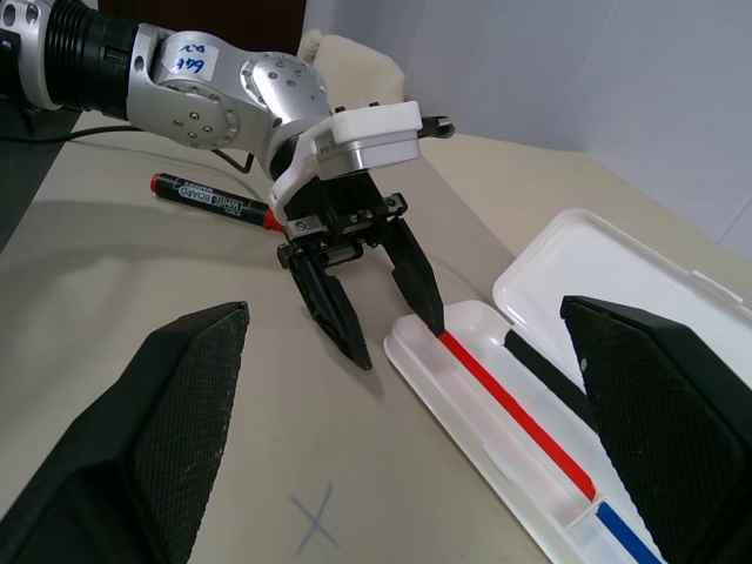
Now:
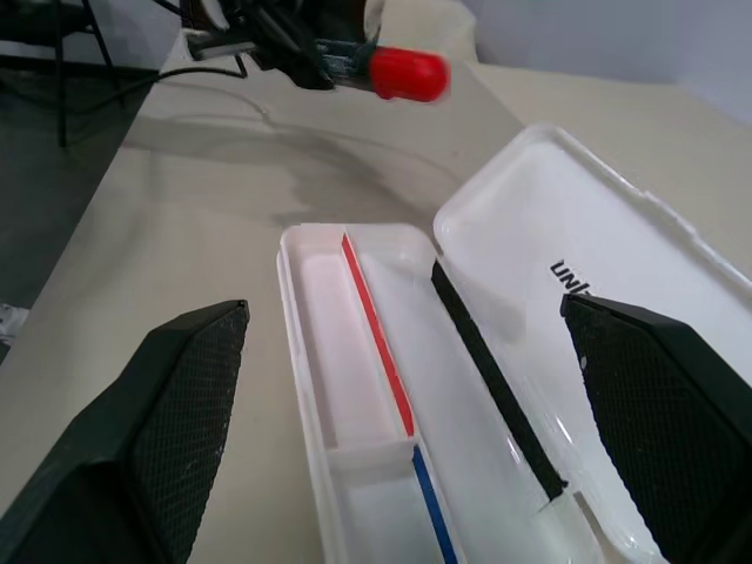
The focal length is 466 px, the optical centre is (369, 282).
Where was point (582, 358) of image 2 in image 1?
on the gripper
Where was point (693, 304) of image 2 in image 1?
hidden
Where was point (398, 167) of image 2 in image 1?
hidden
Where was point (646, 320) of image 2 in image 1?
on the gripper
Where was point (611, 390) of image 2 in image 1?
on the gripper
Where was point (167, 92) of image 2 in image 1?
[82, 154]
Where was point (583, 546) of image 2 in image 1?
out of view
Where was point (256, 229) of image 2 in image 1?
hidden
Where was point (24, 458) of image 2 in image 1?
out of view
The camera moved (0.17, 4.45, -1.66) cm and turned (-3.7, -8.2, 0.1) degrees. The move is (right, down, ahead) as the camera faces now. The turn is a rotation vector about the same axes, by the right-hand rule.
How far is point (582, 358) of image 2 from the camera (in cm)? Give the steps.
In image 1: it moves with the camera, so can't triangulate
Depth ~ 9.6 cm
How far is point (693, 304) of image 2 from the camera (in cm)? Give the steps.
In image 1: hidden, so can't triangulate
Depth ~ 18.3 cm
